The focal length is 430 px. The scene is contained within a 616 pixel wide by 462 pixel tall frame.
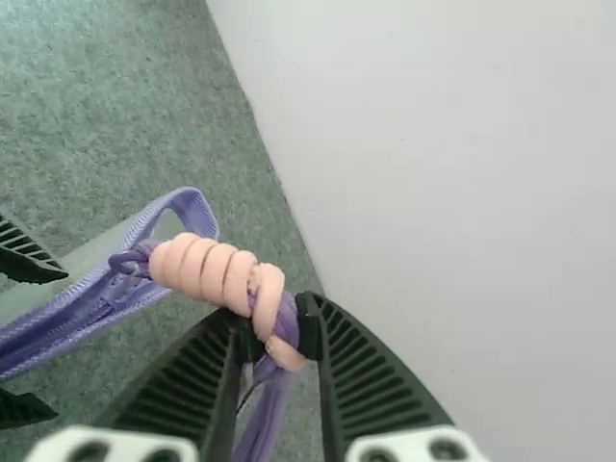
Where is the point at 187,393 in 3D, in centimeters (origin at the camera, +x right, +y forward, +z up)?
(-2.6, 8.6, -3.2)

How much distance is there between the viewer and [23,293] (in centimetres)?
32.3

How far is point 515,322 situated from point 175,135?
0.41m

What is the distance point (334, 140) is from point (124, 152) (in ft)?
0.76

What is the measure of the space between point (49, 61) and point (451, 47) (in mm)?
376

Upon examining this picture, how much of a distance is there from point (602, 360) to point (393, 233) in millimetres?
232

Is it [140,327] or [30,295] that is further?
[140,327]

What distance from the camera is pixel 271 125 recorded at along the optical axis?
0.57 meters

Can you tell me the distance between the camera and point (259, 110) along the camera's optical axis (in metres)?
0.57

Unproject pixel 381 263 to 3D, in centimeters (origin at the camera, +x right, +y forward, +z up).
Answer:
(7.6, 51.6, -3.8)

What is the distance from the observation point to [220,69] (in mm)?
565

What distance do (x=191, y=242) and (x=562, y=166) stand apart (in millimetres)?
375

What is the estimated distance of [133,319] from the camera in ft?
1.25

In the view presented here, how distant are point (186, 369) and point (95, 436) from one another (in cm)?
2.4

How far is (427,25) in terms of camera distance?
0.43m

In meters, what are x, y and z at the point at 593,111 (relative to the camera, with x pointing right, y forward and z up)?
(0.227, 0.358, 0.099)

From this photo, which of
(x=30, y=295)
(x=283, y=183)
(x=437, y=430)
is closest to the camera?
(x=437, y=430)

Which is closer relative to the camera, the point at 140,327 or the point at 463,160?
the point at 140,327

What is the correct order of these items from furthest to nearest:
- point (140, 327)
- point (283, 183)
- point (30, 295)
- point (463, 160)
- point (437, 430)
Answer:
point (283, 183), point (463, 160), point (140, 327), point (30, 295), point (437, 430)

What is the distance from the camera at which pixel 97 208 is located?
390 mm

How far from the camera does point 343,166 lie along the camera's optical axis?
518 millimetres

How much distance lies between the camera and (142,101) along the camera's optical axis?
1.514ft

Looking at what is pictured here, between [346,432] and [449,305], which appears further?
[449,305]
